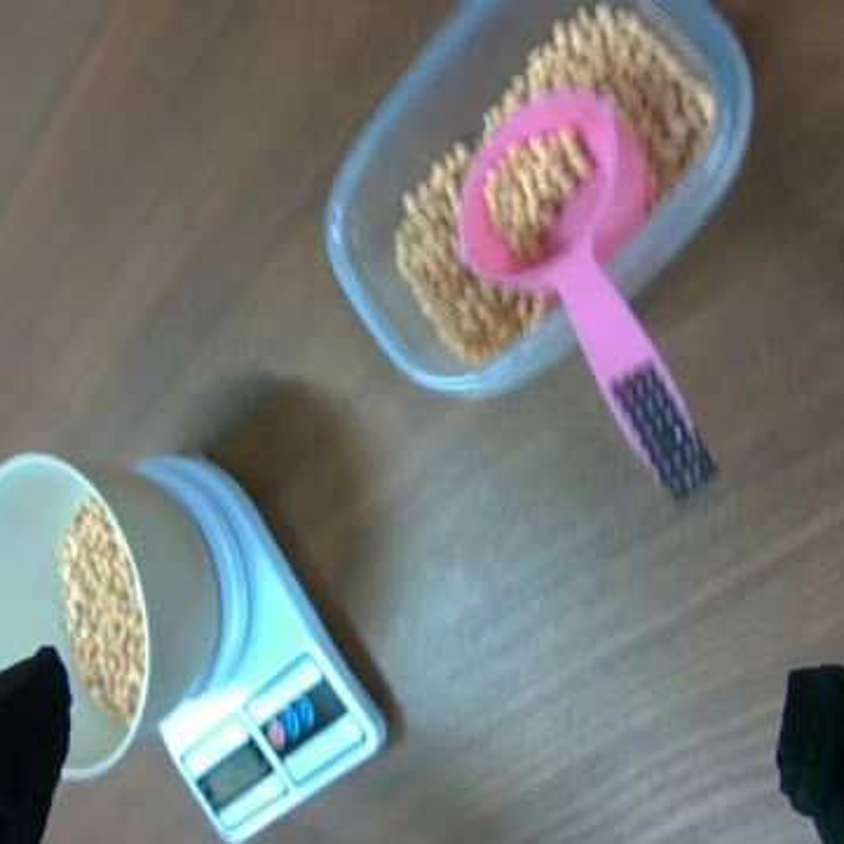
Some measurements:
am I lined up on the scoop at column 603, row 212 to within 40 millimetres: No
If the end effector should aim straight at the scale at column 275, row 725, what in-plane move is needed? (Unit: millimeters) Left by 92 millimetres and down by 258 millimetres
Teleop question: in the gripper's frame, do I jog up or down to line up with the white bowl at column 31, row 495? Down
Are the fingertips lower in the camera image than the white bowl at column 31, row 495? Yes
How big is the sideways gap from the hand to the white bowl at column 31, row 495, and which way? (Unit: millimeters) Left by 231 millimetres
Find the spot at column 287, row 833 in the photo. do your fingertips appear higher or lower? Higher
